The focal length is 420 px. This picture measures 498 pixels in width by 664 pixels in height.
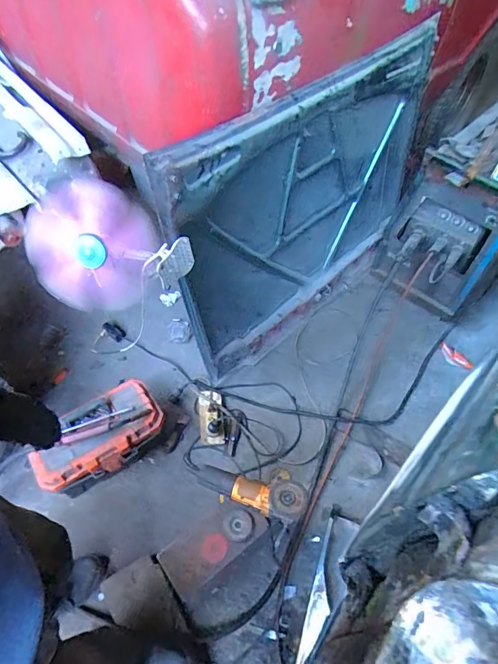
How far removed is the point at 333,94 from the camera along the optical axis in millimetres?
1255

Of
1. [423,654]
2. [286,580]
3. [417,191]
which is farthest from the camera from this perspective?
[417,191]

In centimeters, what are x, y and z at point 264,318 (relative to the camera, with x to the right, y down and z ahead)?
(6.1, -5.3, 162.1)

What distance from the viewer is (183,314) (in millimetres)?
1723

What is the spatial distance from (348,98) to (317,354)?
3.009 feet

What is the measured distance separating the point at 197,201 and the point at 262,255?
0.406 metres

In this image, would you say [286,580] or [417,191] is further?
[417,191]

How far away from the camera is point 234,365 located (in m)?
1.601

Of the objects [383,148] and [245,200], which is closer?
[245,200]

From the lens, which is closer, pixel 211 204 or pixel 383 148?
pixel 211 204

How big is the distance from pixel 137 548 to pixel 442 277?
4.611ft

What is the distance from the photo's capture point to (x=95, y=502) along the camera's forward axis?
1330 millimetres

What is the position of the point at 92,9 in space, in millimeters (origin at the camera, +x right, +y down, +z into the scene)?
(-394, -814, 1064)

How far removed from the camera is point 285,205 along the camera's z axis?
1426mm

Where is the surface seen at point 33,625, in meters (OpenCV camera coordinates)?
(-0.205, 0.280, 0.402)

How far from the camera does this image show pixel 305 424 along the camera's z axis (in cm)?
153.7

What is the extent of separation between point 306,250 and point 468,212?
56.6 centimetres

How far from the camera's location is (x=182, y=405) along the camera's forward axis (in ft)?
5.046

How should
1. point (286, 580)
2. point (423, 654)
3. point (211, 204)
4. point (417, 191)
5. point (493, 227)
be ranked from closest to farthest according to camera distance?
1. point (423, 654)
2. point (211, 204)
3. point (286, 580)
4. point (493, 227)
5. point (417, 191)

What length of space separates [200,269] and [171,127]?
40.4cm

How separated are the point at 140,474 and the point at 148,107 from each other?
1120 mm

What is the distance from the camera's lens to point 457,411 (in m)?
0.587

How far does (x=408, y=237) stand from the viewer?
163.7 cm
